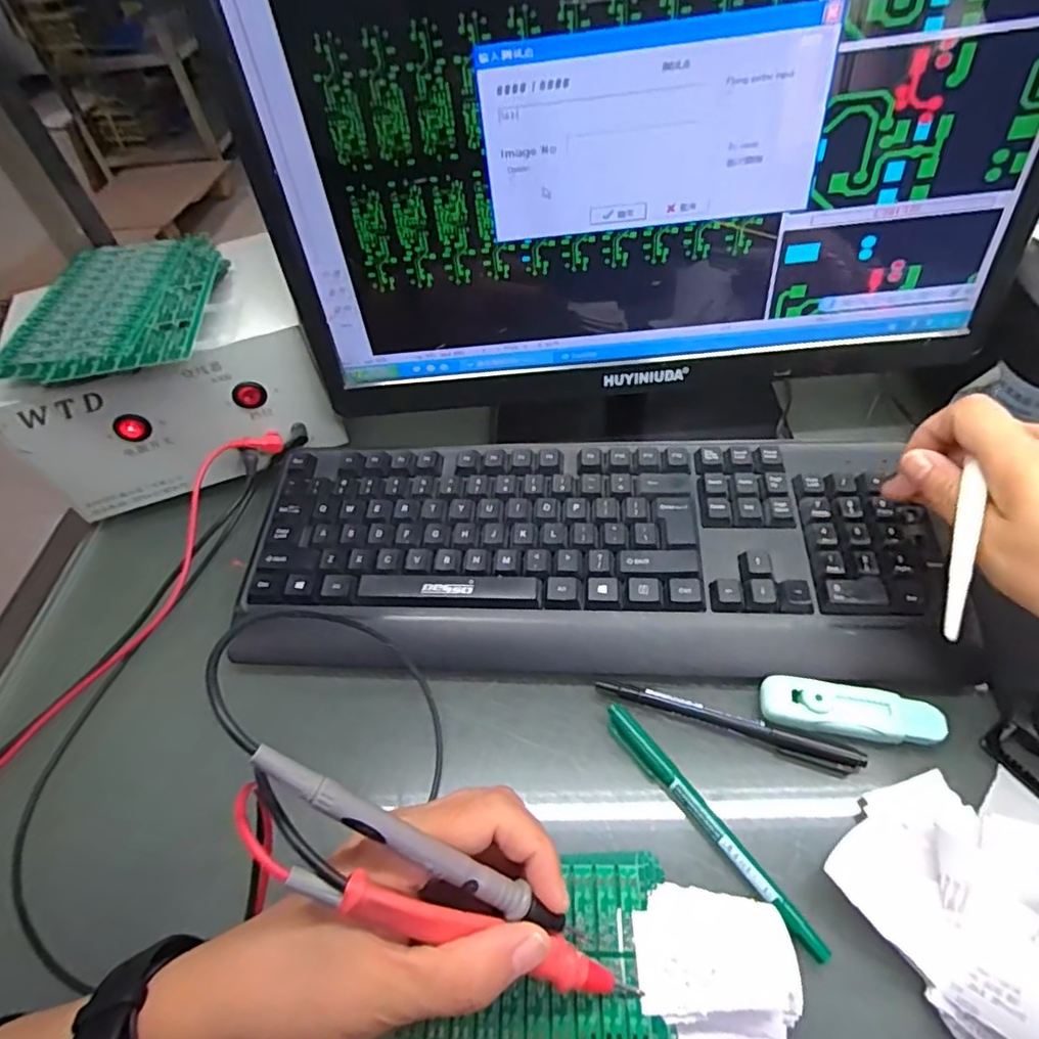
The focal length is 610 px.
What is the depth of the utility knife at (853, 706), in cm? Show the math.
Opposite edges: (758, 697), (948, 727)
True size parallel to the image plane ≈ 10.2 cm
Size in the image = sqrt((948 - 758)^2 + (727 - 697)^2) = 192 px
Distance = focal length * true size / size in the image = 610 * 10.2 / 192 = 32.4 cm
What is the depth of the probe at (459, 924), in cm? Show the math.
Opposite edges: (290, 870), (640, 992)
True size parallel to the image plane ≈ 13.2 cm
Size in the image = sqrt((640 - 290)^2 + (992 - 870)^2) = 371 px
Distance = focal length * true size / size in the image = 610 * 13.2 / 371 = 21.7 cm
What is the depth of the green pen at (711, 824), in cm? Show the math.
Opposite edges: (607, 707), (826, 963)
True size parallel to the image plane ≈ 16.7 cm
Size in the image = sqrt((826 - 607)^2 + (963 - 707)^2) = 337 px
Distance = focal length * true size / size in the image = 610 * 16.7 / 337 = 30.2 cm
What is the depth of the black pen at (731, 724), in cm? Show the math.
Opposite edges: (594, 685), (866, 766)
True size parallel to the image plane ≈ 15.5 cm
Size in the image = sqrt((866 - 594)^2 + (766 - 685)^2) = 284 px
Distance = focal length * true size / size in the image = 610 * 15.5 / 284 = 33.3 cm
